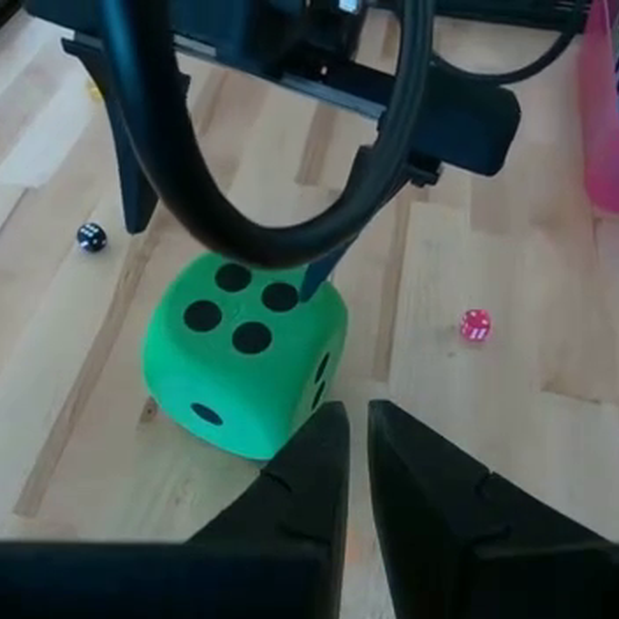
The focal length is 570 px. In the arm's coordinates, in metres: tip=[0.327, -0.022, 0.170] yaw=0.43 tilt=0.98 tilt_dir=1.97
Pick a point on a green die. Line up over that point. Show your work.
Green die: at (241, 350)
Where the gripper would land: (316, 602)
Error right in the image ≈ -0.036 m
Error up in the image ≈ 0.086 m
Image right, in the arm's axes = (cos(yaw), sin(yaw)) = (cos(0.43), sin(0.43)) = (0.909, 0.417)
Image up, in the arm's axes = (-sin(yaw), cos(yaw)) = (-0.417, 0.909)
Move = error right × image right + error up × image up = -0.036 × (0.909, 0.417) + 0.086 × (-0.417, 0.909) = (-0.069, 0.063) m
New position = tip + move = (0.327, -0.022) + (-0.069, 0.063) = (0.258, 0.041) m
Distance to move = √((-0.069)² + 0.063²) = 0.093 m
Lined up before moving (within 0.02 m)? 0.093 ≥ 0.02, so no
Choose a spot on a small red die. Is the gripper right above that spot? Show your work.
Small red die: at (475, 317)
Where the gripper would land: (316, 602)
Error right in the image ≈ 0.098 m
Error up in the image ≈ 0.156 m
Image right, in the arm's axes = (cos(yaw), sin(yaw)) = (cos(0.43), sin(0.43)) = (0.909, 0.417)
Image up, in the arm's axes = (-sin(yaw), cos(yaw)) = (-0.417, 0.909)
Move = error right × image right + error up × image up = 0.098 × (0.909, 0.417) + 0.156 × (-0.417, 0.909) = (0.024, 0.183) m
New position = tip + move = (0.327, -0.022) + (0.024, 0.183) = (0.351, 0.161) m
Distance to move = √(0.024² + 0.183²) = 0.185 m
Lined up (within 0.02 m)? 0.185 ≥ 0.02, so no
